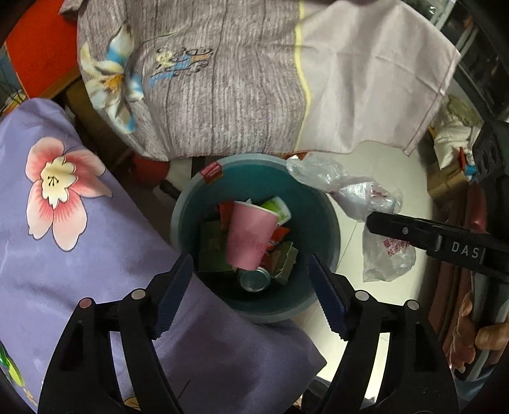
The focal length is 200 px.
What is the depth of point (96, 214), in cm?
14.6
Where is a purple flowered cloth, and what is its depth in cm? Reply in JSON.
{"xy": [92, 245], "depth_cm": 13.8}
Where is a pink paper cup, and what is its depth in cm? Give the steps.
Location: (253, 224)
Edge pixels: (242, 269), (257, 206)
Span in the image = sqrt((257 - 242)^2 + (269 - 206)^2) = 65 px
Physical span ≈ 9.8 cm
Distance from the camera = focal length * physical span / span in the image = 200 * 9.8 / 65 = 30.2 cm
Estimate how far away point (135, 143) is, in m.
0.408
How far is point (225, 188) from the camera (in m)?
0.326
